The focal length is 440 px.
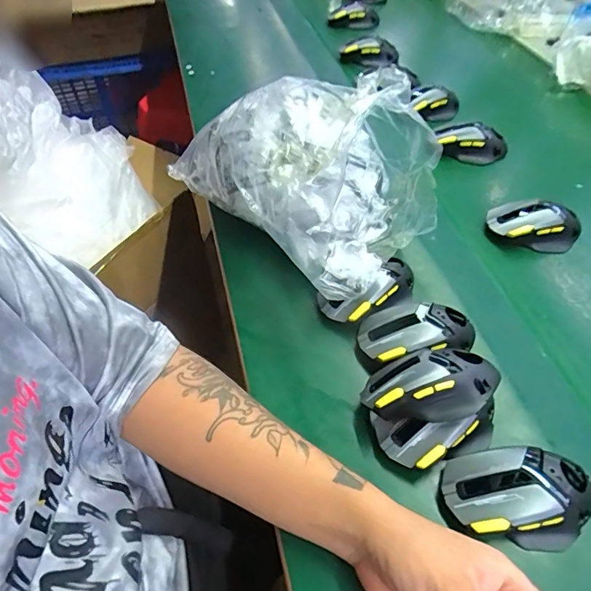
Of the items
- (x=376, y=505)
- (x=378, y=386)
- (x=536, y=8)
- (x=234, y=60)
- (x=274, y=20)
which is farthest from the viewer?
(x=234, y=60)

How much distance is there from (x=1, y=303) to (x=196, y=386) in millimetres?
162

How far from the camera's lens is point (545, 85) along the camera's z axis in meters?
0.760

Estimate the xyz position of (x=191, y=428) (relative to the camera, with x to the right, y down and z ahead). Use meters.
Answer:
(-0.084, 0.107, 0.358)

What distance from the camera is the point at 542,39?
828mm

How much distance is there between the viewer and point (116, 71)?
4.753 ft

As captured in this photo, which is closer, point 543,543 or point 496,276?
point 543,543

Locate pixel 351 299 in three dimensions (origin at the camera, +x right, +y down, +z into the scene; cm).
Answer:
(5.8, 0.4, 45.6)

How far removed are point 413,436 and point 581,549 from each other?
5.71 inches

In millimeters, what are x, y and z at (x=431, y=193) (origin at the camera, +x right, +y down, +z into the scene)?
(145, -109, 475)

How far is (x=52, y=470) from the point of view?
277 mm

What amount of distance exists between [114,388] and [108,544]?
0.111 m

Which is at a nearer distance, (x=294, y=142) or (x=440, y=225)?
(x=294, y=142)

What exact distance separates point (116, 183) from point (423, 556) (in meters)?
0.802

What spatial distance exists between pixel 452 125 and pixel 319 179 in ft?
1.030

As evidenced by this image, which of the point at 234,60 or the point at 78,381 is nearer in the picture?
the point at 78,381

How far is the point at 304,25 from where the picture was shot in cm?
101.8

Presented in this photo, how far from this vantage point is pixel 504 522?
1.079 feet

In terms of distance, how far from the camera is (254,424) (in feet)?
1.185

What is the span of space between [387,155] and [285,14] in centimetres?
76.8

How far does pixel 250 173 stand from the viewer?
1.617 ft

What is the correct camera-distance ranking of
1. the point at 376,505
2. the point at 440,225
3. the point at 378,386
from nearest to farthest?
the point at 376,505, the point at 378,386, the point at 440,225

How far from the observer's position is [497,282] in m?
0.525
